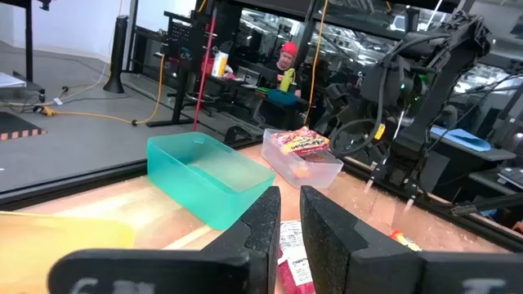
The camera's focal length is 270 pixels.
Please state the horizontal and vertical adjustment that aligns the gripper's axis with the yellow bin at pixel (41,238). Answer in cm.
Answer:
left 19.5 cm; down 8.8 cm
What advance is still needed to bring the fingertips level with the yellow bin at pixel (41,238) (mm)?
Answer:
82 mm
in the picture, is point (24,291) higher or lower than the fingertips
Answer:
lower
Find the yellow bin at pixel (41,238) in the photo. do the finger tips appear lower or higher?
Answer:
higher
